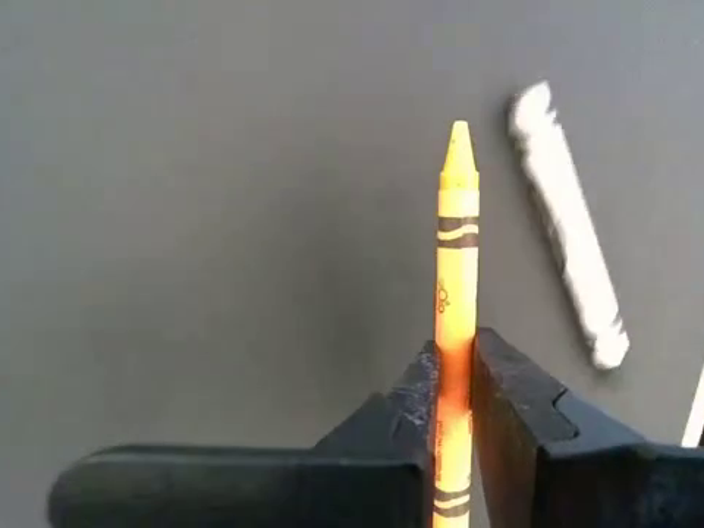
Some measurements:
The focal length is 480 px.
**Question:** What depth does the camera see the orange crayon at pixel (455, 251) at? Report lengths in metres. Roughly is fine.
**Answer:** About 0.09 metres.

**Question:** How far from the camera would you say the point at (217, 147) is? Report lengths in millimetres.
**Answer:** About 112 millimetres.

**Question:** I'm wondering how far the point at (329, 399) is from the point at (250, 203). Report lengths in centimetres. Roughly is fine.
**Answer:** About 5 centimetres.

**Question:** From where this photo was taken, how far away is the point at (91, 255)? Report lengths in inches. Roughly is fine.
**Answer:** About 4 inches.

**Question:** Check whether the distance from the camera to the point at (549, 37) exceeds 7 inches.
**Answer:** Nope.

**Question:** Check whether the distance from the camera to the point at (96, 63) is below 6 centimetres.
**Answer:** Nope.

